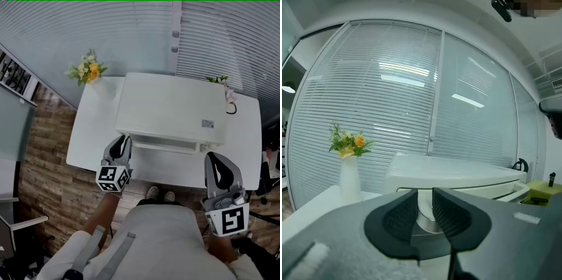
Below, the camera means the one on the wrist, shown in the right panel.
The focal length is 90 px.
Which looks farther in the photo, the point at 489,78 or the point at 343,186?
the point at 489,78

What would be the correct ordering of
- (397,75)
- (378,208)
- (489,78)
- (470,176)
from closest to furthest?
(378,208)
(470,176)
(397,75)
(489,78)

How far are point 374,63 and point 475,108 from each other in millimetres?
828

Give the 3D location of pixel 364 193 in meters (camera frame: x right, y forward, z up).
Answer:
(-0.324, 0.431, -0.298)

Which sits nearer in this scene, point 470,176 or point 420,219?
point 420,219

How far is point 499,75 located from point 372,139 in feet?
4.930

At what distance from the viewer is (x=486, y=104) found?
2.325 ft

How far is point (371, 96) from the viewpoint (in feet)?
1.680

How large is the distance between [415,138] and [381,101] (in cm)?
31.0

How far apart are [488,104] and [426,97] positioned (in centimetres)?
58.9

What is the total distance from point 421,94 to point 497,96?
0.807 m

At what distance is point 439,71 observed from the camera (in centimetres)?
61.1

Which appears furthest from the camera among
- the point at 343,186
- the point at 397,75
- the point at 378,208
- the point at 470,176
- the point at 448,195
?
the point at 397,75

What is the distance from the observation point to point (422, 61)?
23.74 inches

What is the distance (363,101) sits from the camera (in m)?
0.500

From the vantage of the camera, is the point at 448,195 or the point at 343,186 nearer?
the point at 448,195

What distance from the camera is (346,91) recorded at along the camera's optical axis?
47.2cm

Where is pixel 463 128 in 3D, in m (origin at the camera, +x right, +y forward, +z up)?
(0.298, 0.633, 0.084)

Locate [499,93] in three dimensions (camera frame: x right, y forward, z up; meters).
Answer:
(0.821, 0.777, 0.512)

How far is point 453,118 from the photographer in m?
0.618

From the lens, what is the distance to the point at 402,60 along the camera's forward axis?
0.569m

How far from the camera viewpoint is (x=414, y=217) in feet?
0.307

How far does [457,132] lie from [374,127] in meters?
0.535
